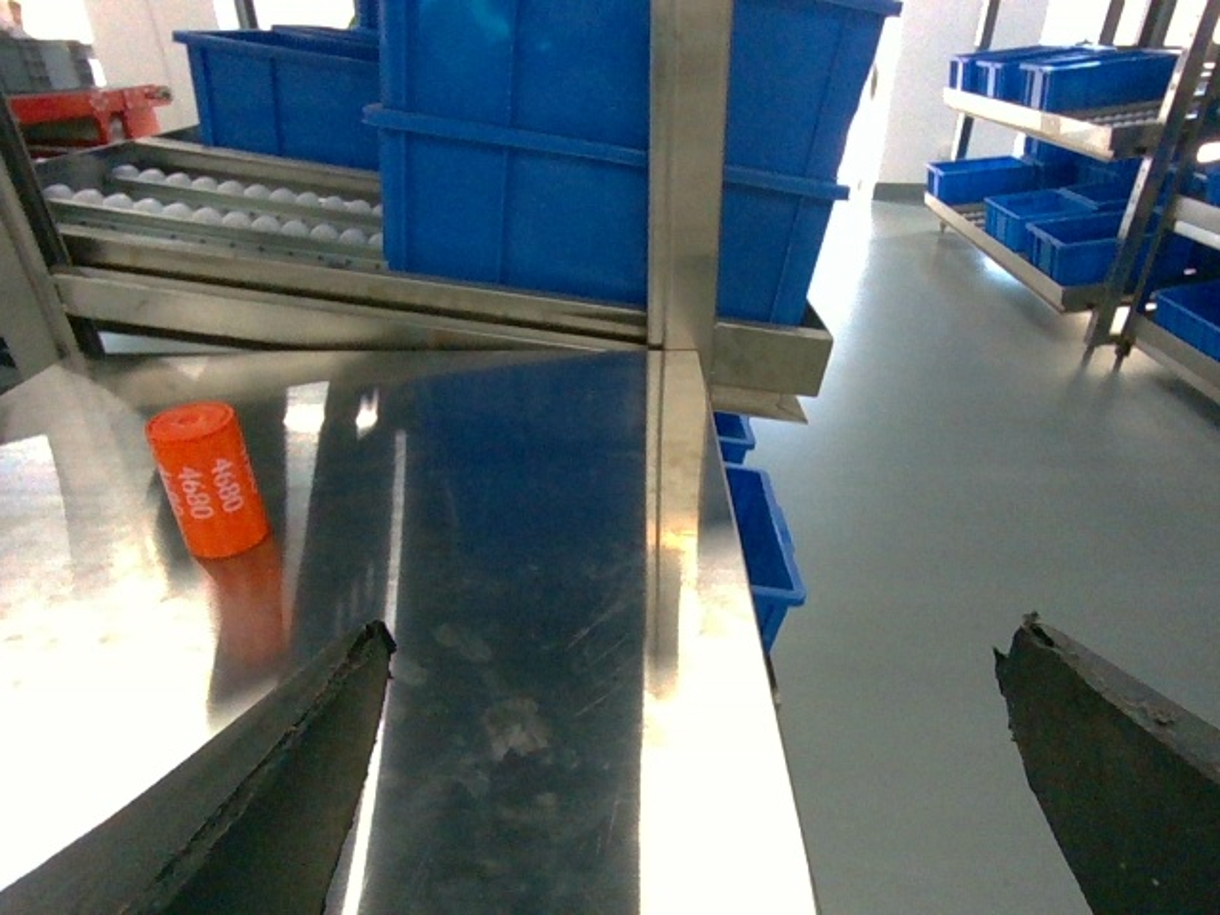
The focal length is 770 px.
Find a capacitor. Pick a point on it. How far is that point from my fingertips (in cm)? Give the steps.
Where the fingertips would meet: at (689, 650), depth ≈ 10.1 cm
Capacitor: at (206, 481), depth ≈ 43.3 cm
Forward = object depth − fingertip depth = 43.3 − 10.1 = 33.2 cm
Right of the fingertips ≈ -24.4 cm
Down from the fingertips ≈ -2.1 cm
Total distance = √(forward² + right² + down²) = √(33.2² + (-24.4)² + (-2.1)²) = 41.3 cm
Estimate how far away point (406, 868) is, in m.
0.294
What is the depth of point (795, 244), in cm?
78.3
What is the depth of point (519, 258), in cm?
80.5
